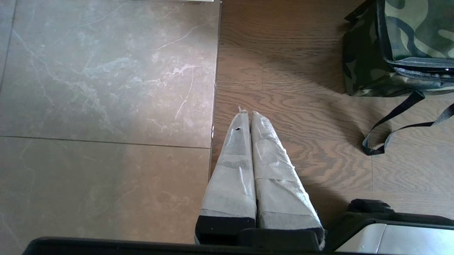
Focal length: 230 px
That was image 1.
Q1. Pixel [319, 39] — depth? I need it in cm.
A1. about 65.2 cm

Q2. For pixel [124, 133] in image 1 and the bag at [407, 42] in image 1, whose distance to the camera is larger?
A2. pixel [124, 133] in image 1

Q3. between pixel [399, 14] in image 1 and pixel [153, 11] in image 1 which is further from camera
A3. pixel [153, 11] in image 1

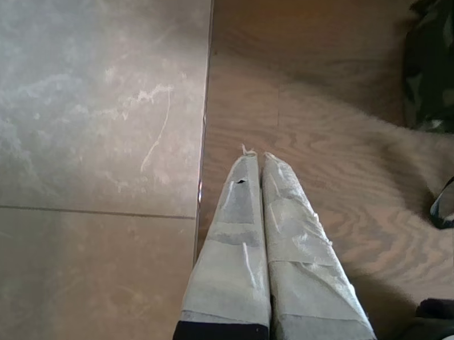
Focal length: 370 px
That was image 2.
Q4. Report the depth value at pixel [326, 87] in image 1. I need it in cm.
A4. about 63.5 cm

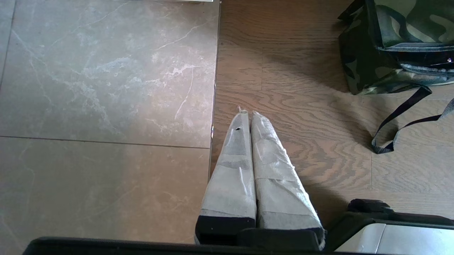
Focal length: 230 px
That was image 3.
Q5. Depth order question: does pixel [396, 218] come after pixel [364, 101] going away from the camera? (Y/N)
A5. N

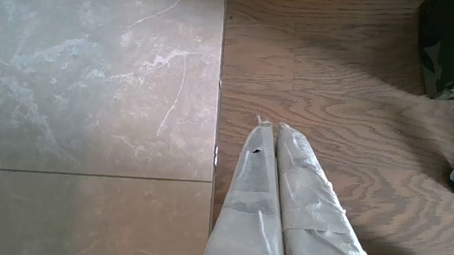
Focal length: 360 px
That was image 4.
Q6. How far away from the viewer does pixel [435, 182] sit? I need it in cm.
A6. about 59.4 cm

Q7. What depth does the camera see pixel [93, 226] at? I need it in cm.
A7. about 59.7 cm

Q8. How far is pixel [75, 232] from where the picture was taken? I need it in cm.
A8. about 59.8 cm

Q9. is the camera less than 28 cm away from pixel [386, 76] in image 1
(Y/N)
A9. N

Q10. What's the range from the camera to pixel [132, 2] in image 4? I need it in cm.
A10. about 68.3 cm

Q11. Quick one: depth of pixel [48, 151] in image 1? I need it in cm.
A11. about 61.0 cm

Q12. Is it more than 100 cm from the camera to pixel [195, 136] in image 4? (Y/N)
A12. N

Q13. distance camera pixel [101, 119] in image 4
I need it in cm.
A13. about 63.5 cm

